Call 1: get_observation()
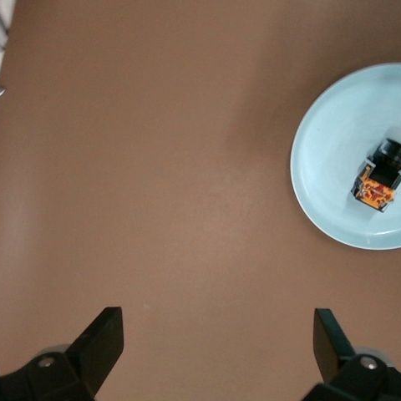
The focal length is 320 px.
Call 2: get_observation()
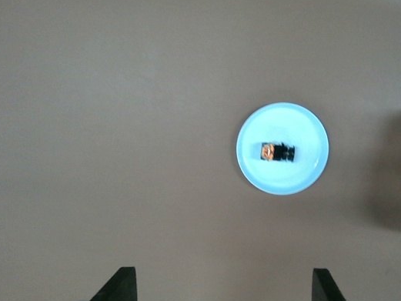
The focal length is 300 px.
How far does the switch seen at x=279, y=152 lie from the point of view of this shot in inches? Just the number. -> 23.1
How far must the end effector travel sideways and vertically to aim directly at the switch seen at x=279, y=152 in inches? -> 3.1 right, 2.5 up
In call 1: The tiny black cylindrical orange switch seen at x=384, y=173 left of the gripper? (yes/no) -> No
